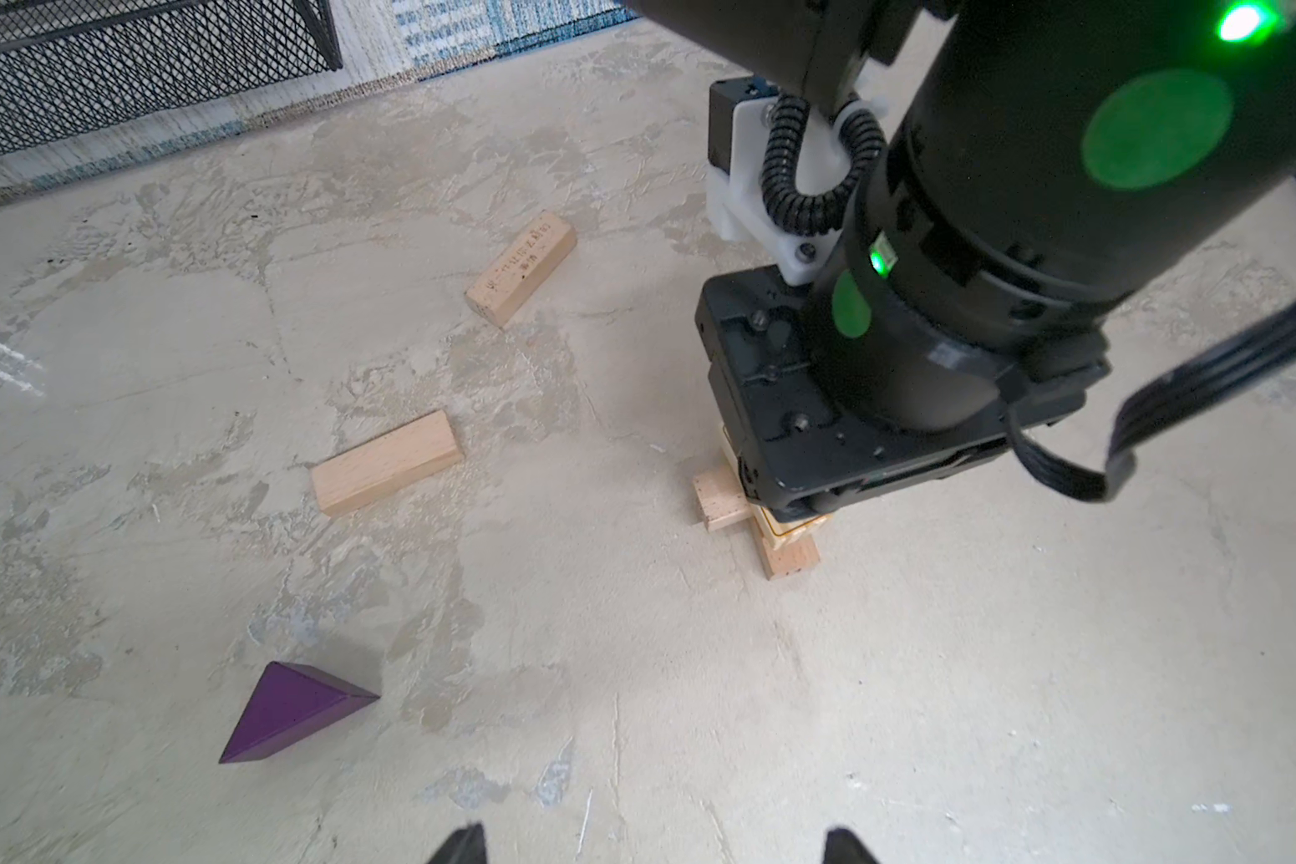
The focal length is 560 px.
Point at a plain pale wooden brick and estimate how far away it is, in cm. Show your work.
Location: (371, 471)
Edge pixels: (316, 496), (453, 434)
Span in pixels = sqrt((453 - 316)^2 + (496 - 434)^2) = 150 px
Real span ≈ 7.5 cm
Distance = focal length * real span / span in pixels = 560 * 7.5 / 150 = 28.0 cm
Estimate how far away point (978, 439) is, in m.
0.153
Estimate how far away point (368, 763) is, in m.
0.260
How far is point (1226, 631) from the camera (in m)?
0.265
